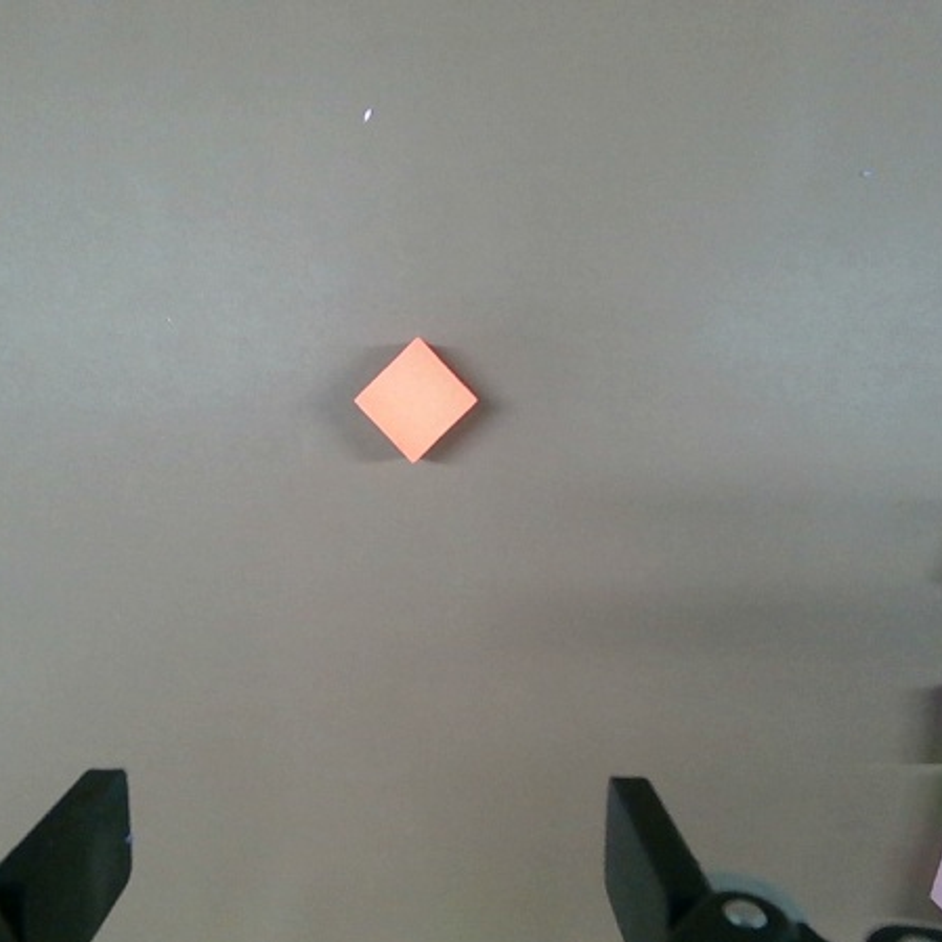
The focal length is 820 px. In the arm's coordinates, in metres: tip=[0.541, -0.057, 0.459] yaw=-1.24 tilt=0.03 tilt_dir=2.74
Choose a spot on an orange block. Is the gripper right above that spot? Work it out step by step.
Orange block: pixel (416, 399)
Spot straight below the gripper: (420, 525)
Offset right in the picture ≈ 0.001 m
Offset up in the picture ≈ 0.095 m
Picture right, in the arm's axes = (cos(yaw), sin(yaw)) = (cos(-1.24), sin(-1.24)) = (0.325, -0.946)
Picture up, in the arm's axes = (-sin(yaw), cos(yaw)) = (0.946, 0.325)
Move = offset right × picture right + offset up × picture up = 0.001 × (0.325, -0.946) + 0.095 × (0.946, 0.325) = (0.090, 0.030) m
New position = tip + move = (0.541, -0.057) + (0.090, 0.030) = (0.631, -0.027) m
Length of the move = √(0.090² + 0.030²) = 0.095 m
Lined up (within 0.02 m)? 0.095 ≥ 0.02, so no
